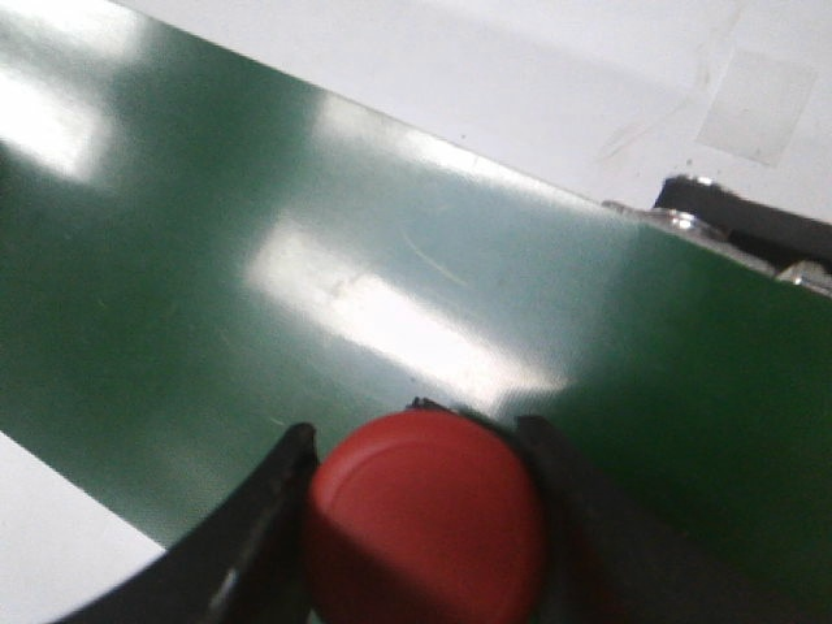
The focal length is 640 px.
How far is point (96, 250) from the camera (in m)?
0.217
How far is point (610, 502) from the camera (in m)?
0.083
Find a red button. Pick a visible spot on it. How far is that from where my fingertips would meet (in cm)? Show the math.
Where the fingertips would meet: at (428, 472), depth ~ 11.7 cm
Red button: at (425, 532), depth ~ 9.0 cm
Forward = object depth - fingertip depth = 9.0 - 11.7 = -2.7 cm
Right of the fingertips ~ -0.1 cm
Down from the fingertips ~ 0.1 cm
Straight-line distance = sqrt(forward**2 + right**2 + down**2) = sqrt((-2.7)**2 + (-0.1)**2 + 0.1**2) = 2.7 cm
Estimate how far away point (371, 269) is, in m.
0.194
